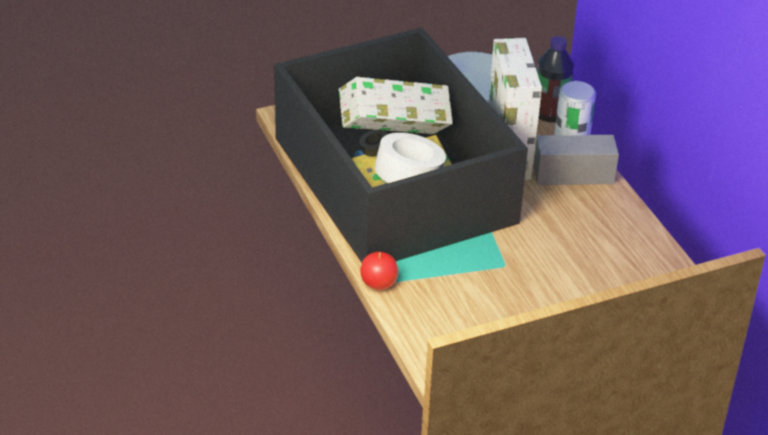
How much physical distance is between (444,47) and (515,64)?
1984 millimetres

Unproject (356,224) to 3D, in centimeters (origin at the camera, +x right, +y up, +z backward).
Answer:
(-4.7, -1.2, -269.2)

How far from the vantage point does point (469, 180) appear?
268.6 centimetres

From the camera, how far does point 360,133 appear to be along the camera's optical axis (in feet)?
9.82

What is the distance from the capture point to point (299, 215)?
417.9 centimetres

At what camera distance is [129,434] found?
3585 mm

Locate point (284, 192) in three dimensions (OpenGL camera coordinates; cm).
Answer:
(-26.5, 6.7, -424.8)

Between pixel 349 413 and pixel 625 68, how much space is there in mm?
1079

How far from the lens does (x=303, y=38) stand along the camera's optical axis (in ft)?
15.76

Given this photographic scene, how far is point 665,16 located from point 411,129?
0.51 meters

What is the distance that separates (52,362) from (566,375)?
5.326 ft

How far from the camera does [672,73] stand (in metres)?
2.93

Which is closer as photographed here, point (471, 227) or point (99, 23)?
point (471, 227)

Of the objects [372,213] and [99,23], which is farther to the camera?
[99,23]

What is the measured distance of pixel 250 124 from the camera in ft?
14.67

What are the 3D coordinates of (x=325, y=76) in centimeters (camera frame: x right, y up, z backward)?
(-10.7, 25.9, -292.3)

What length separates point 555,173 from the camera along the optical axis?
287.9 cm

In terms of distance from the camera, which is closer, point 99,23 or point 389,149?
point 389,149

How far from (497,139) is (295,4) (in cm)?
228.3

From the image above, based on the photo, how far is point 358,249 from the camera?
107.00 inches

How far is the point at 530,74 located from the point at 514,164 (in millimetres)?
185

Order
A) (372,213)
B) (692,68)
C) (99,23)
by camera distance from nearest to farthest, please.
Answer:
(372,213), (692,68), (99,23)

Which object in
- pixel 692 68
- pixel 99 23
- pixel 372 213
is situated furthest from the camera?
pixel 99 23
